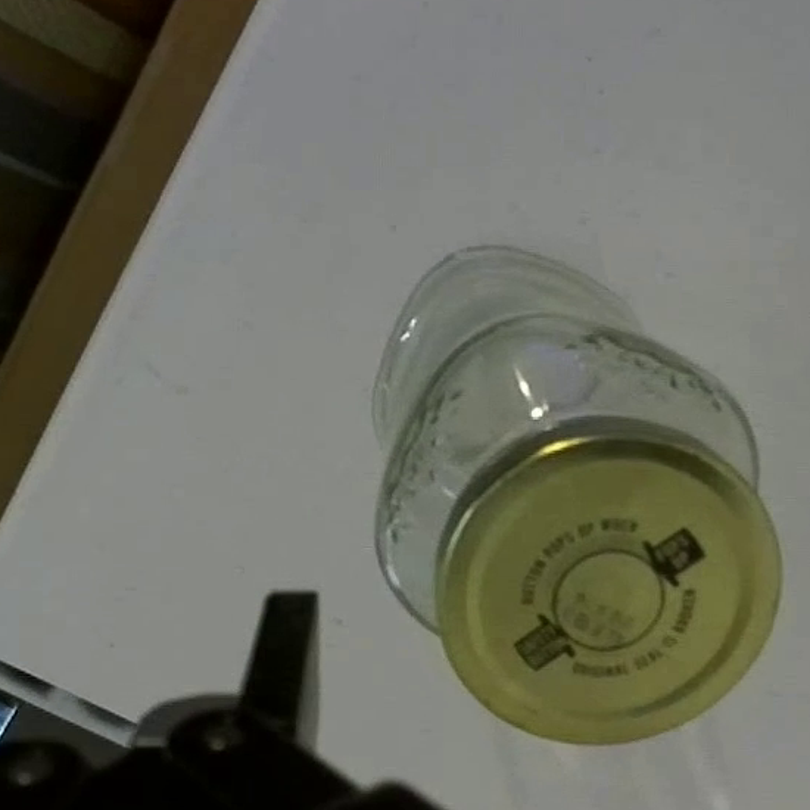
> Tell me the width of the lid at (613, 547) in the real world. Answer in cm. Roughly is fine.
6
